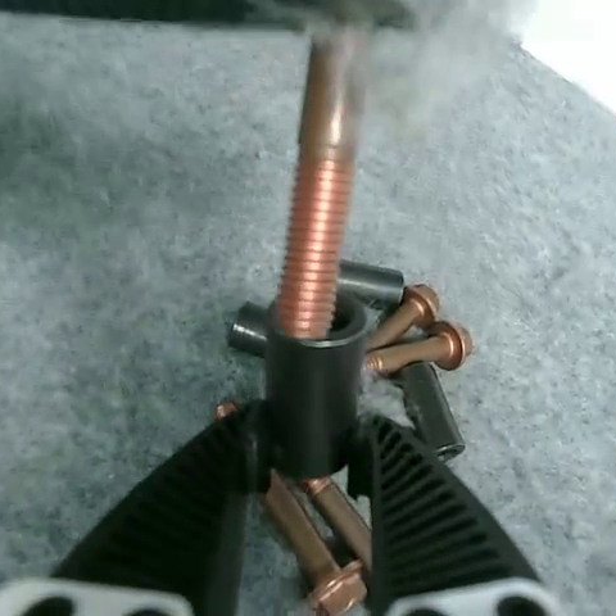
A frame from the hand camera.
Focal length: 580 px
length estimate for the bolt at (320, 193) ... 5.1 cm
3D distance between the bolt at (320, 193) and the sleeve at (307, 386) ... 3.6 cm
depth at the bolt at (320, 193) ... 10.3 cm
width of the bolt at (320, 193) ... 1.0 cm
